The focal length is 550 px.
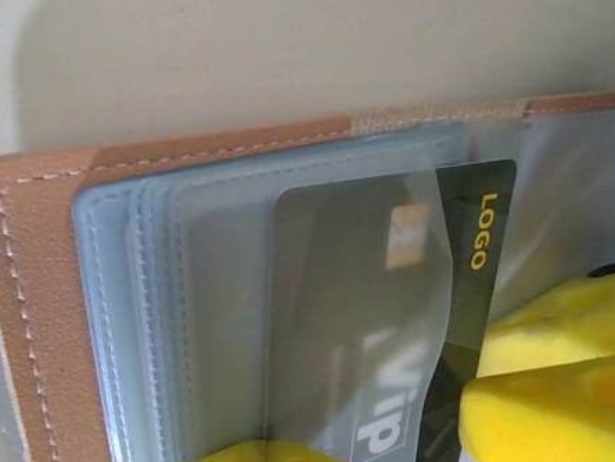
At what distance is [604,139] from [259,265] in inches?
3.79

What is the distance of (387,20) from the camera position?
0.095 meters

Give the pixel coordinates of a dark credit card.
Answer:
(369,310)

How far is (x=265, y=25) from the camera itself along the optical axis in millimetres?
83

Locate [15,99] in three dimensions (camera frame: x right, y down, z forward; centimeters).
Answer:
(-3.6, -1.6, 6.6)

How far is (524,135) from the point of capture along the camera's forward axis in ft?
0.383

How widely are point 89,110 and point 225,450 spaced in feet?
0.179

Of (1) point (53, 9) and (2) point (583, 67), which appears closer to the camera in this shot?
(1) point (53, 9)

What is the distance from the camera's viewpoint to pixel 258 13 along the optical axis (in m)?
0.082

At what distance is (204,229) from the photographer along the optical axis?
0.244ft

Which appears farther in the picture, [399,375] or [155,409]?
[399,375]

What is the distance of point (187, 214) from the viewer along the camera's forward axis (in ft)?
0.237

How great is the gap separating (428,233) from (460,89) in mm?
30

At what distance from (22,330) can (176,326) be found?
2.1 cm

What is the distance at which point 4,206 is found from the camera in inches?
2.53

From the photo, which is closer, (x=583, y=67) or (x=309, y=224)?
(x=309, y=224)

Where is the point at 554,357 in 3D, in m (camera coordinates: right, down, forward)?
(0.052, 0.027, 0.119)

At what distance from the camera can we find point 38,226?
6.7 cm
